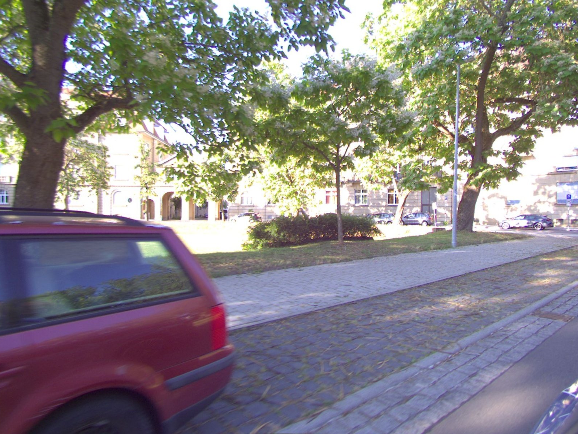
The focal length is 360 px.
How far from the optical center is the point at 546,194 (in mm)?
37980

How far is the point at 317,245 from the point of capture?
11.8 metres

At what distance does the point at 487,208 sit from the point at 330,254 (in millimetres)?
38431

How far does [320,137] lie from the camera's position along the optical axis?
11.7 m

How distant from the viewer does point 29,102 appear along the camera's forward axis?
18.3 feet

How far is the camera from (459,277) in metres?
8.20

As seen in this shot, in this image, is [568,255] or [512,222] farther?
[512,222]

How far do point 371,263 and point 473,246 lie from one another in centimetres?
694

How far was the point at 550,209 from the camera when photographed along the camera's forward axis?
37.8 m

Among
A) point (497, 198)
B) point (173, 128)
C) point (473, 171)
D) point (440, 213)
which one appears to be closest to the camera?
point (173, 128)

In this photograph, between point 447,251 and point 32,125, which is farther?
point 447,251

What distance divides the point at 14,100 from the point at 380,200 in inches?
1833

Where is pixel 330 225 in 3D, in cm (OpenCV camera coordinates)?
(162, 32, 1390)

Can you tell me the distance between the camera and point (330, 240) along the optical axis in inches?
505

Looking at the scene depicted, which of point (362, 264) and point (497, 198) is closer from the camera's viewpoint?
point (362, 264)

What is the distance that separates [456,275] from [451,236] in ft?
27.4

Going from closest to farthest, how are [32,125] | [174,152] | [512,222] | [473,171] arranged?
[32,125] → [174,152] → [473,171] → [512,222]

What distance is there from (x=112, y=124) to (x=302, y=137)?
6721 millimetres

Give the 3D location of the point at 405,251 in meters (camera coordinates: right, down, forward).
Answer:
(3.89, 1.10, 11.98)

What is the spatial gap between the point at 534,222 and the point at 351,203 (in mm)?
22224

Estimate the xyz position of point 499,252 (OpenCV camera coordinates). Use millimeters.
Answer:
(7131, 1162, 12203)

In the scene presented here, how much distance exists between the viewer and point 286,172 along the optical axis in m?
33.6

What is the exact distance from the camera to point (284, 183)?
32.6m
